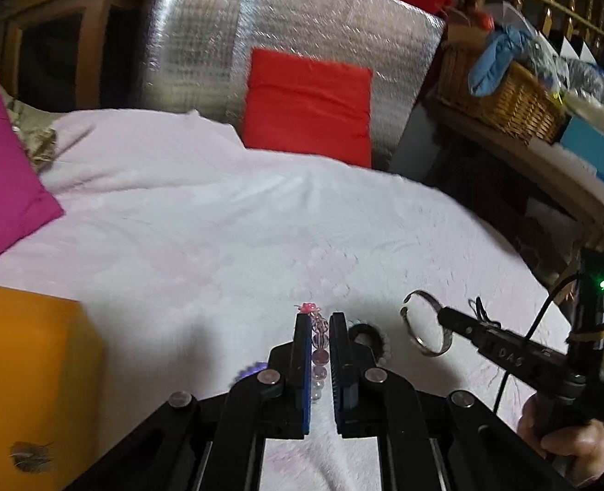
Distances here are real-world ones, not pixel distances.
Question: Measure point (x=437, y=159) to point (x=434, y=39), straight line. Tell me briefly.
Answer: Close to 52.6 centimetres.

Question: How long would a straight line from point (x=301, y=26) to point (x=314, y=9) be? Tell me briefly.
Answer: Estimated: 7.5 centimetres.

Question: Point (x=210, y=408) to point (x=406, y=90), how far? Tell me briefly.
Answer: Close to 109.9 centimetres.

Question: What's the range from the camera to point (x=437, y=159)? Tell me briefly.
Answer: Somewhere near 109.6 centimetres.

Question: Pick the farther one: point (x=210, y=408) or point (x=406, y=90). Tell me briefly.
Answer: Point (x=406, y=90) is more distant.

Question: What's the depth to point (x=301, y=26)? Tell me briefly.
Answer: 70.9 centimetres from the camera.

